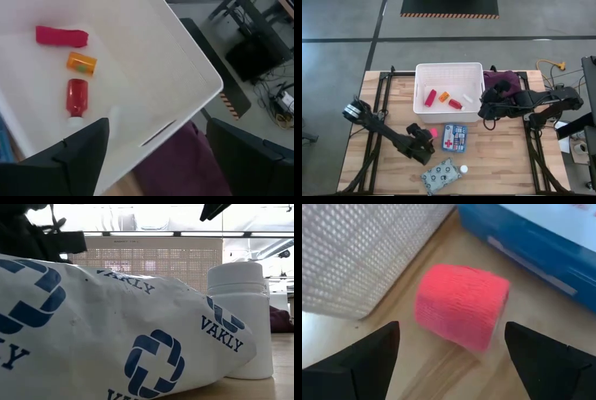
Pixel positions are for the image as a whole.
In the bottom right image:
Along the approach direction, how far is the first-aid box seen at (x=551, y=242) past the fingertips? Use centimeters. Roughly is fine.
2cm more.
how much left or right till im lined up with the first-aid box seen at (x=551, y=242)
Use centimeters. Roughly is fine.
I'd say 6cm to the right.
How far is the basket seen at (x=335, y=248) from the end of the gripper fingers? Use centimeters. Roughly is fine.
It measures 8cm.
